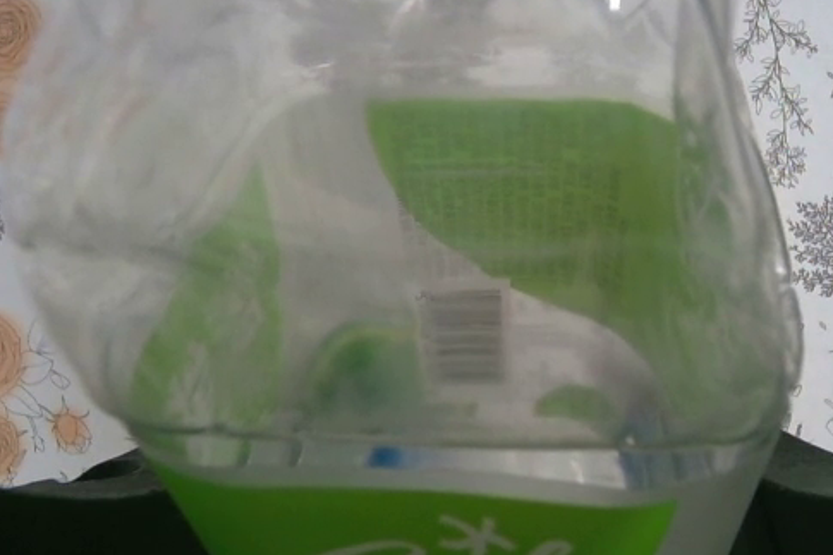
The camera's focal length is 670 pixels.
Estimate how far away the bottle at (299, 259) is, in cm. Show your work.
Actual size ≈ 34.8 cm
Opposite edges: (21, 259), (785, 259)
Apparent size = 785 − 21 = 764 px
Distance from the camera = focal length × actual size / apparent size = 670 × 34.8 / 764 = 30.5 cm
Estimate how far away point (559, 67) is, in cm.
28.6
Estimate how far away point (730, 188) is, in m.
0.28
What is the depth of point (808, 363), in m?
0.27
